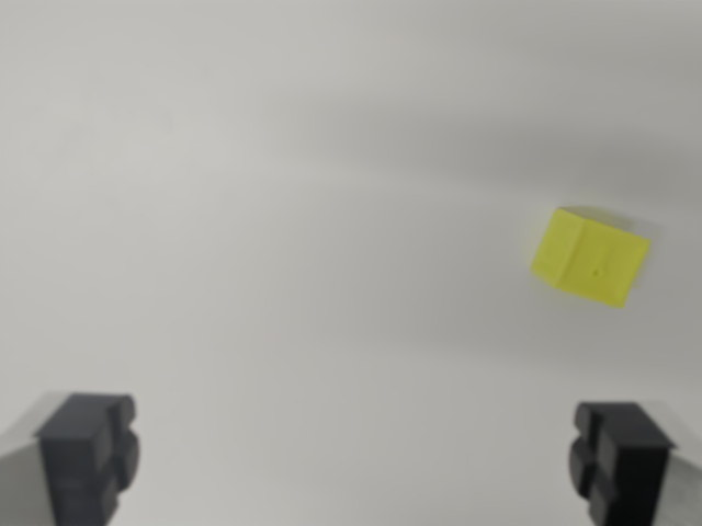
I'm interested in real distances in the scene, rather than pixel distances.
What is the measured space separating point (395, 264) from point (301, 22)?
0.20m

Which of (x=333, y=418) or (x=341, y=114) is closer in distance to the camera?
(x=341, y=114)

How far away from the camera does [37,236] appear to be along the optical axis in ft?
1.42

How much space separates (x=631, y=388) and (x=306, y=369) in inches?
11.03

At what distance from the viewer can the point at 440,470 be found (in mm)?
496

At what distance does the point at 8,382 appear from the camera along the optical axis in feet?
1.51

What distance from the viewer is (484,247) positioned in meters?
0.45

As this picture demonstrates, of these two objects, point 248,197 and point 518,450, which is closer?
point 248,197

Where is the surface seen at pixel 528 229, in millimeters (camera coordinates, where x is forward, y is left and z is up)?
(448, -136, 28)

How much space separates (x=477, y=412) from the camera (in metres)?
0.48

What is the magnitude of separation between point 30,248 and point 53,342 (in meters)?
0.08

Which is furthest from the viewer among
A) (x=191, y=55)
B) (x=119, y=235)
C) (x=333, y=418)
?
(x=333, y=418)

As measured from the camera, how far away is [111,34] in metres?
0.40

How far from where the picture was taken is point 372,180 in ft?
1.42

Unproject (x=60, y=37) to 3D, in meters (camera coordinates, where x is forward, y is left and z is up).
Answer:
(0.399, 0.213, 0.162)

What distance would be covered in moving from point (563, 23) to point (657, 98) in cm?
9.3

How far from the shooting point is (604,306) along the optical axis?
466 mm

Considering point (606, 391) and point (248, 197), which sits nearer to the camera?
point (248, 197)

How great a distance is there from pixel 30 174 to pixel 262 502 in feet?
1.08

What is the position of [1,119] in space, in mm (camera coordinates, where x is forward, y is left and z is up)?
(411, 263, 107)

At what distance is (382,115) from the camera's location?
422 millimetres

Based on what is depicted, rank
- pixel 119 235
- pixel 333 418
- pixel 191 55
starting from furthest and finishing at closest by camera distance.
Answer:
pixel 333 418, pixel 119 235, pixel 191 55

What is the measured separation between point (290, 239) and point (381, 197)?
3.13 inches
